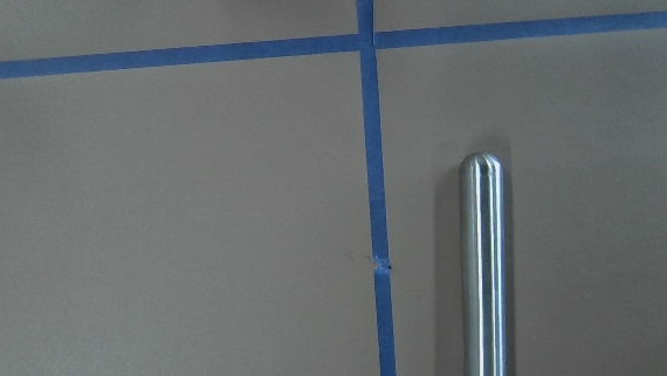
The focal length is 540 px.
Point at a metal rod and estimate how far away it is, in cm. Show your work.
Location: (483, 272)
Endpoints: (462, 300), (504, 300)
Size in the image = 504 - 462 = 42 px
Physical size: about 2.4 cm
Distance = focal length * physical size / size in the image = 540 * 2.4 / 42 = 30.9 cm
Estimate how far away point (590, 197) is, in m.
0.333
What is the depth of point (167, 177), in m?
0.331
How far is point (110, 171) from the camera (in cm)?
33.0
